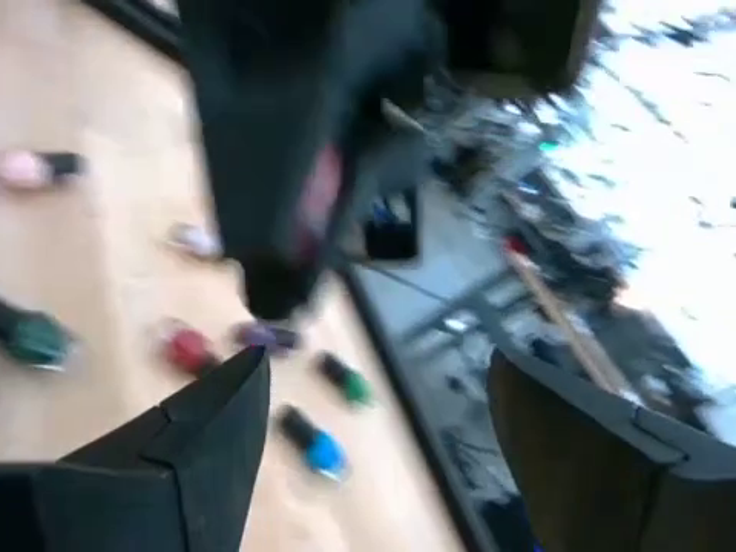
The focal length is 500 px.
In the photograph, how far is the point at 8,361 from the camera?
213 millimetres

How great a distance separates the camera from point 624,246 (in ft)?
13.058

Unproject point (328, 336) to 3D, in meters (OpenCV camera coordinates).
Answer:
(-0.038, 0.058, 0.472)

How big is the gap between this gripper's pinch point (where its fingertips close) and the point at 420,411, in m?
0.406

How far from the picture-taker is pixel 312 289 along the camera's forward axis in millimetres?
107

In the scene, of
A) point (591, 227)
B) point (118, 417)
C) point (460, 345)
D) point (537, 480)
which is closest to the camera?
point (537, 480)

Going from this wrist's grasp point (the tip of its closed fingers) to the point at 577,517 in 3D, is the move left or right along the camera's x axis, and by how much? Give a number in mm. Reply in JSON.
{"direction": "right", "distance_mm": 30}

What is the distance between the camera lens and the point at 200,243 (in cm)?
36.8

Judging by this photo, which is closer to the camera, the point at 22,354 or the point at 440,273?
the point at 22,354

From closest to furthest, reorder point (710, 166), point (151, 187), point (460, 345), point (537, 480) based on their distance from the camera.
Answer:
point (537, 480) < point (151, 187) < point (460, 345) < point (710, 166)

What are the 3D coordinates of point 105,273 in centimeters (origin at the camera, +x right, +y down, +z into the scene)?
(-16.2, -0.1, 29.1)

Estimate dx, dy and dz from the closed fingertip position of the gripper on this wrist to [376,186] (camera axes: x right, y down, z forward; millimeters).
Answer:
(1, -44, 29)

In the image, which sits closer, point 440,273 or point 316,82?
point 316,82

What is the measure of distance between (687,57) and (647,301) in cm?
174.8

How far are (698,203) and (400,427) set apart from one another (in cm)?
395.5

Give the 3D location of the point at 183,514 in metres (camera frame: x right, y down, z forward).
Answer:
(-0.023, 0.029, 0.058)

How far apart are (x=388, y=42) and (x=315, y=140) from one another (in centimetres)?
3.9

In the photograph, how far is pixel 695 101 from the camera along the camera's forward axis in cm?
364.9

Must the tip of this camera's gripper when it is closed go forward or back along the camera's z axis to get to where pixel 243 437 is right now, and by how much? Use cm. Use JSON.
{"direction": "back", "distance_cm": 2.8}

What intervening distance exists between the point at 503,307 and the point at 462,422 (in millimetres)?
796

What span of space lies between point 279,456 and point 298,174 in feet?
0.890

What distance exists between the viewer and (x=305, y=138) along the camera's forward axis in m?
0.096

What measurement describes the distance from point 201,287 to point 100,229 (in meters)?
0.081

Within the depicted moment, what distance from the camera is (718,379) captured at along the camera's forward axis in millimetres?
3414

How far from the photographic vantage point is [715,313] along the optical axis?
3500 millimetres

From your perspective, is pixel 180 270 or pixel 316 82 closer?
pixel 316 82

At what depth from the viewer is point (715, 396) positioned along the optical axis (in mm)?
3139
